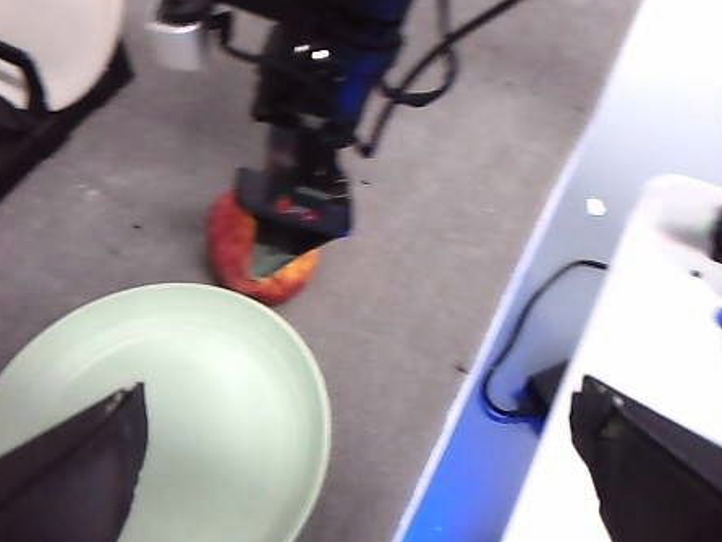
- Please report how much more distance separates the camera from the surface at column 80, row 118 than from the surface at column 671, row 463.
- 46.4 centimeters.
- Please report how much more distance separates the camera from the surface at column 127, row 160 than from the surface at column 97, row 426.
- 43.8 centimeters.
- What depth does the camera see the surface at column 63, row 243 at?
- 51.2 centimeters.
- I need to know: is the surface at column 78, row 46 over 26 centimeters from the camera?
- Yes.
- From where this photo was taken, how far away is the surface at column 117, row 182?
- 53.9 centimeters.
